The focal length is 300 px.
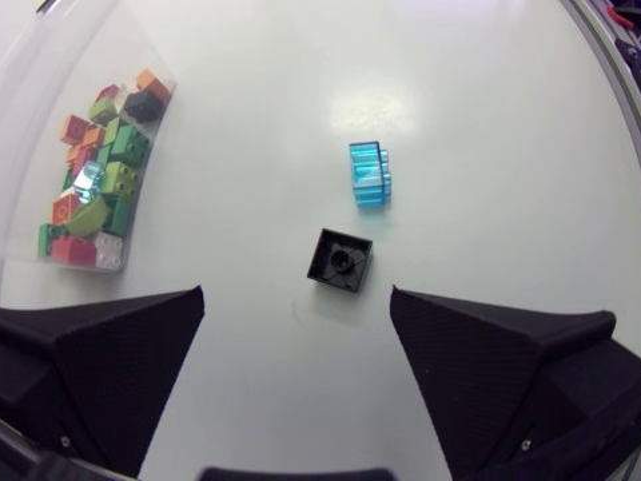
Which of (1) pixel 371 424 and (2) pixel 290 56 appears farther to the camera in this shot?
(2) pixel 290 56

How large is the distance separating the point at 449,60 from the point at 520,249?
171 mm

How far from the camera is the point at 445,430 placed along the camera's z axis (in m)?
0.074

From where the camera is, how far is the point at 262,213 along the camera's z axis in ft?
0.729

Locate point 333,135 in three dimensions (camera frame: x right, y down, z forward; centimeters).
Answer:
(1.1, -8.1, 22.4)

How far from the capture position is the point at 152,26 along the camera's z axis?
34.7 centimetres

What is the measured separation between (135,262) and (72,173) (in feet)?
0.334

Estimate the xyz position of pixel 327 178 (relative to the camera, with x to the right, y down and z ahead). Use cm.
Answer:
(0.6, -4.5, 21.7)

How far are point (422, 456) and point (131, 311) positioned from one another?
0.646 feet

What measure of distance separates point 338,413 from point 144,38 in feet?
1.200

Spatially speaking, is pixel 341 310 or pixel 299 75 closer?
pixel 341 310

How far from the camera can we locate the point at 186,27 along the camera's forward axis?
318 millimetres

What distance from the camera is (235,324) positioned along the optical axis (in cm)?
20.7

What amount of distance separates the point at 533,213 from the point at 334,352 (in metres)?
0.169

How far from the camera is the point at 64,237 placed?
170 millimetres

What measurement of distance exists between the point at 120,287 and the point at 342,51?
1.005 ft

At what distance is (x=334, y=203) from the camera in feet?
0.695

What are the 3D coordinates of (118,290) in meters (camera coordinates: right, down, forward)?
(-0.189, 0.051, 0.237)

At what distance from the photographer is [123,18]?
0.572ft

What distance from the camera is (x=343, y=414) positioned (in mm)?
177
